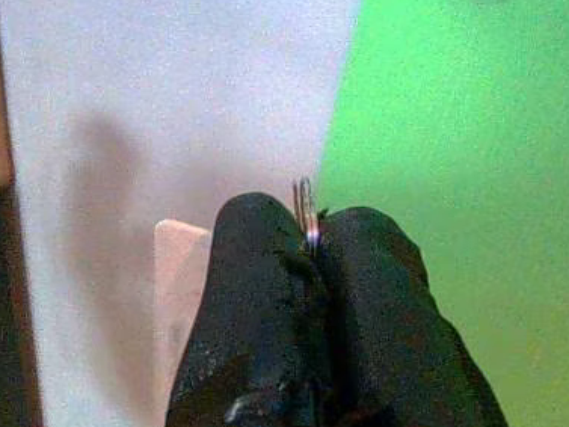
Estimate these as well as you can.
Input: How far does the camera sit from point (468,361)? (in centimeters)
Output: Approximately 7 centimeters.
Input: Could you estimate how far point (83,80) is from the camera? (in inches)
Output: Somewhere near 15 inches.
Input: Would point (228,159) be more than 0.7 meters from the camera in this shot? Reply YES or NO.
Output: NO
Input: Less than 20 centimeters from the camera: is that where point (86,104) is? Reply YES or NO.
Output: NO
